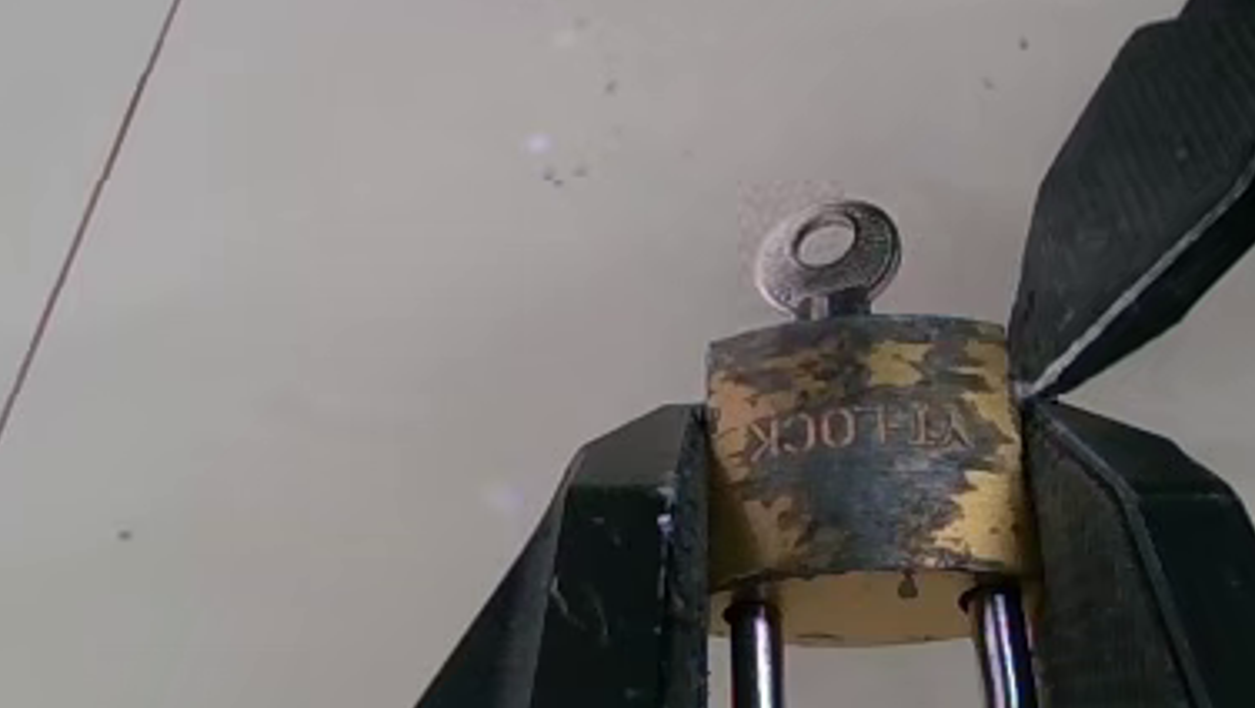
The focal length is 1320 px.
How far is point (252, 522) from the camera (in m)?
0.230
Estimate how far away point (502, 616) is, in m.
0.073
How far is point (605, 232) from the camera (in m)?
0.266
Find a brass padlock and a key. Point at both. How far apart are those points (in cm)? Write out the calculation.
Brass padlock: at (859, 482), depth ≈ 9.2 cm
Key: at (826, 258), depth ≈ 11.2 cm
Difference in the image plane ≈ 1.7 cm
Depth difference = 11.2 − 9.2 = 2.0 cm
Straight-line distance = √(difference in the image plane² + depth difference²) = √(1.7² + 2.0²) = 2.6 cm
